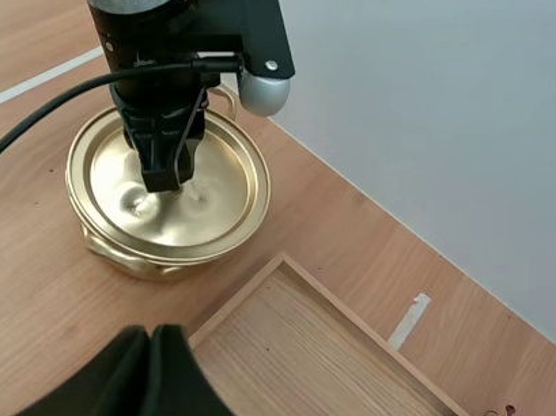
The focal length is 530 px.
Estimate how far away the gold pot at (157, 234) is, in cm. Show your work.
Real size ~ 16.4 cm
Edges: (68, 191), (269, 196)
Size in the image = sqrt((269 - 68)**2 + (196 - 191)**2) = 201 px
Distance = focal length * real size / size in the image = 530 * 16.4 / 201 = 43.2 cm
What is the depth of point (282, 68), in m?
0.28
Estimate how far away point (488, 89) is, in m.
0.43
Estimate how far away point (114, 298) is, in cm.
44.3
